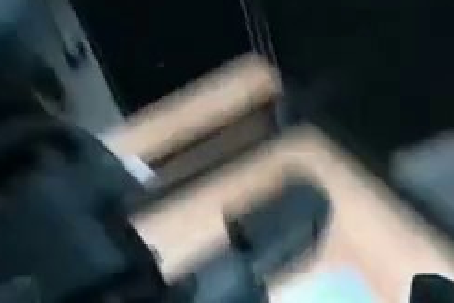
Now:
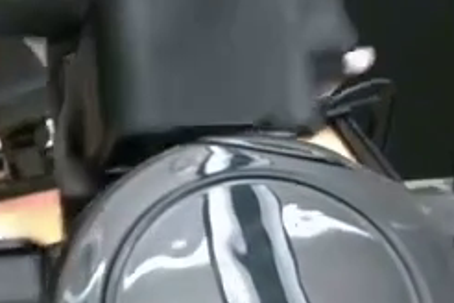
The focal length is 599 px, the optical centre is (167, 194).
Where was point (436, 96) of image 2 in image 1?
[425, 59]
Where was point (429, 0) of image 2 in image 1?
out of view
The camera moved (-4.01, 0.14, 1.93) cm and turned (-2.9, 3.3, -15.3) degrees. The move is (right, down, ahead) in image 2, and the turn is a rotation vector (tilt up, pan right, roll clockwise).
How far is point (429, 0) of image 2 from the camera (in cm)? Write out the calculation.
Same point in image 1: out of view, so can't triangulate
Estimated depth ≈ 136.7 cm
